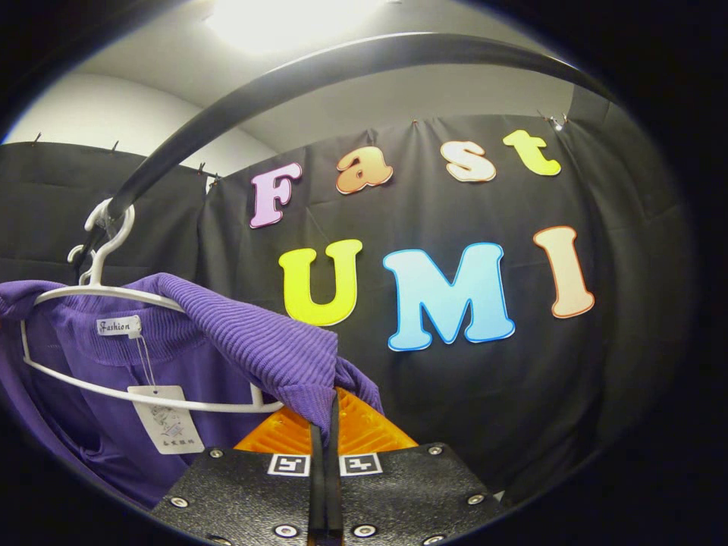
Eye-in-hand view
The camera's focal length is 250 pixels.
Question: Point x=299, y=257 is it farther from camera than point x=320, y=453?
Answer: Yes.

Question: Tell me the distance from the camera to point x=320, y=186. I need it in m. Leave out the unit.
Answer: 1.046

Question: distance between point x=299, y=257 and point x=338, y=436 in m? Leave out the unit.
Answer: 0.922

Question: In terms of distance to the camera, which is greater: point x=404, y=112 or point x=338, y=436?
Answer: point x=404, y=112

Question: Going by depth from the camera, is point x=480, y=416 the nearer one relative to point x=144, y=384?
Answer: No.

